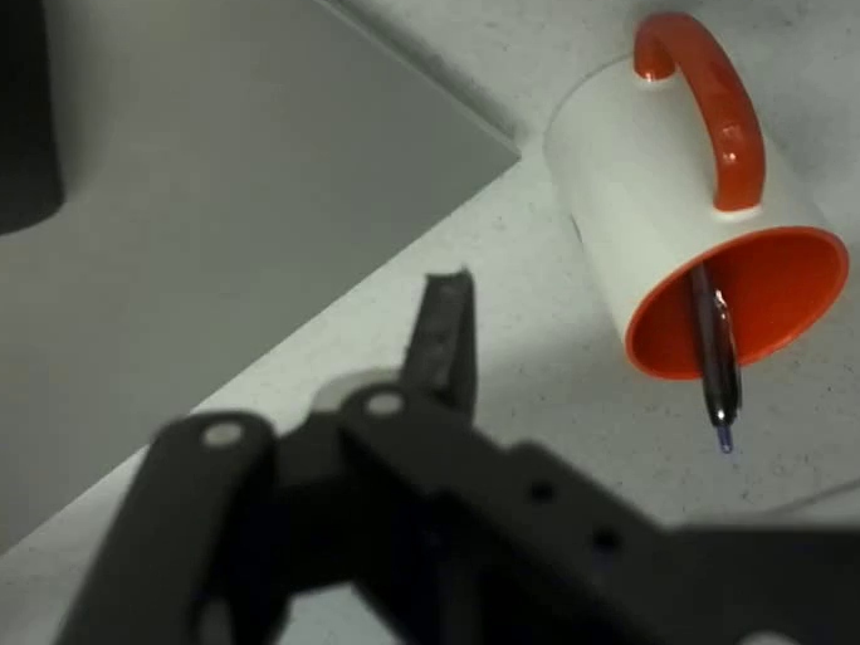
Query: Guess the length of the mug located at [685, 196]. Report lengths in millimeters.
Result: ~126 mm
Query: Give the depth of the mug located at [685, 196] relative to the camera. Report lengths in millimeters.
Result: ~304 mm
